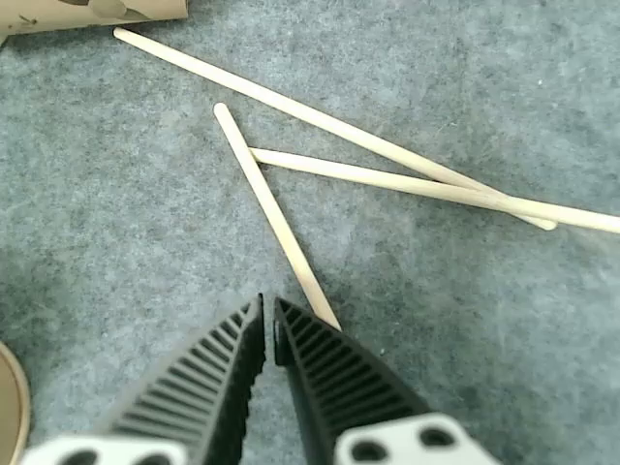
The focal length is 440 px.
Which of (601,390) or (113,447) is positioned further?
(601,390)

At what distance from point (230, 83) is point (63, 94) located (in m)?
0.057

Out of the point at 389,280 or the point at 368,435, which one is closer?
the point at 368,435

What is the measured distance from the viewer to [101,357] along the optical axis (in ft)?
0.438

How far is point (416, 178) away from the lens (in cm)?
14.1

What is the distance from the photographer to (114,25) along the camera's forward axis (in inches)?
6.09

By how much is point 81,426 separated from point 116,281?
0.043 m

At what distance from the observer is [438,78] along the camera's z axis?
15.0 cm

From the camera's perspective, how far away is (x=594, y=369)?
125mm

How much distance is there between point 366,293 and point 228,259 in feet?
0.146

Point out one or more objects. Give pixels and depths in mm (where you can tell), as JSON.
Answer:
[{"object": "cup", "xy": [88, 13]}, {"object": "chopstick", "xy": [276, 218], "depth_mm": 135}]

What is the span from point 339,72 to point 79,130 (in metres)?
0.089

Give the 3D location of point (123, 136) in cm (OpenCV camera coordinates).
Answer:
(-5.9, -3.0, 14.7)

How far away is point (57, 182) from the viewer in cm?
14.4

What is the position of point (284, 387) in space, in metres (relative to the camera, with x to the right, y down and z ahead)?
(-0.005, 0.046, 0.127)

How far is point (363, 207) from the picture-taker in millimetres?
139

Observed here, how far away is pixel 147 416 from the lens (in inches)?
3.18

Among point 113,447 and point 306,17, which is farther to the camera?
point 306,17
